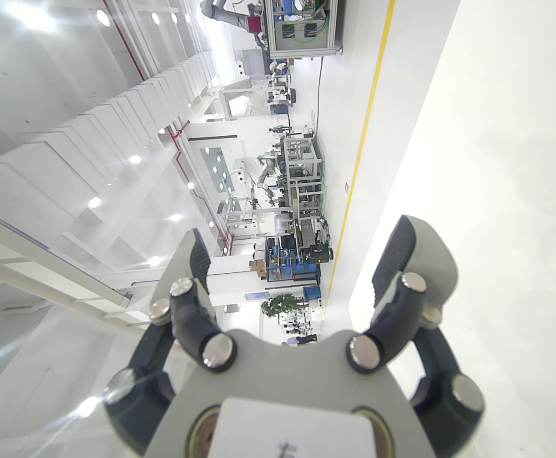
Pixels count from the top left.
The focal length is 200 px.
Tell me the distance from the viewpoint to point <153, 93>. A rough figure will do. Roughly 377 cm from the viewpoint.
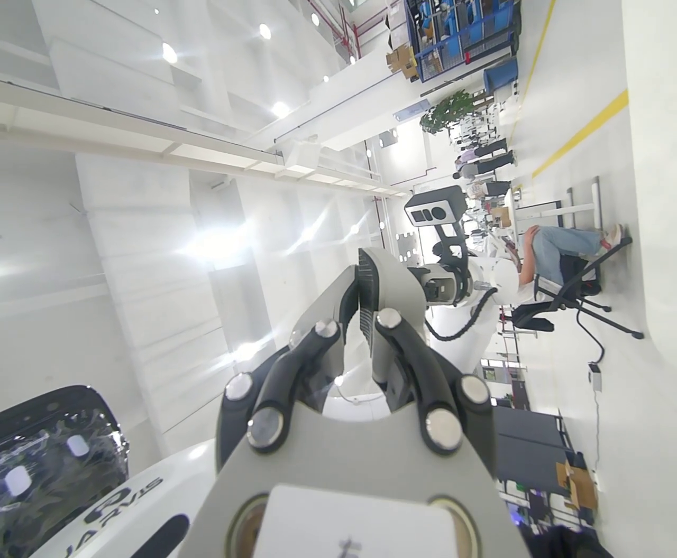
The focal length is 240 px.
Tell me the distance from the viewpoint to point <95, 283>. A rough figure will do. Roughly 340 cm from the viewpoint.
